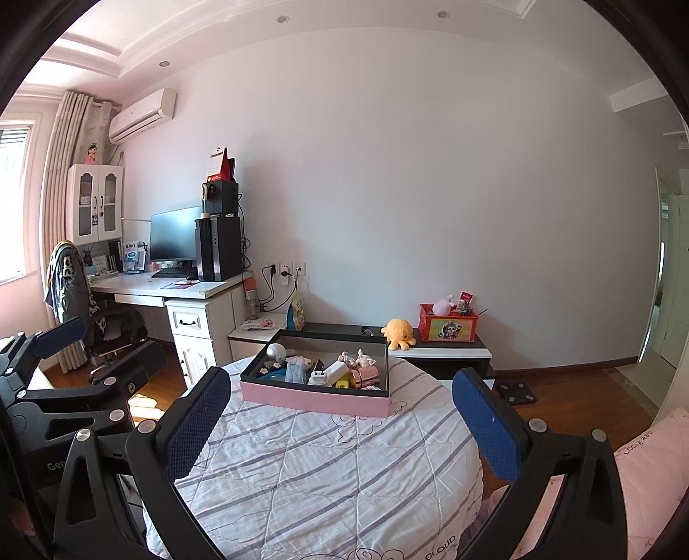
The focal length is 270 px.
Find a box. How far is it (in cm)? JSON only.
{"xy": [324, 346], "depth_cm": 67.9}
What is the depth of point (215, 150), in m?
1.326
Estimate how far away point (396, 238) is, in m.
1.551
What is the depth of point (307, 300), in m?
1.717
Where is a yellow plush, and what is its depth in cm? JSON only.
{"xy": [398, 331], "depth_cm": 138.2}
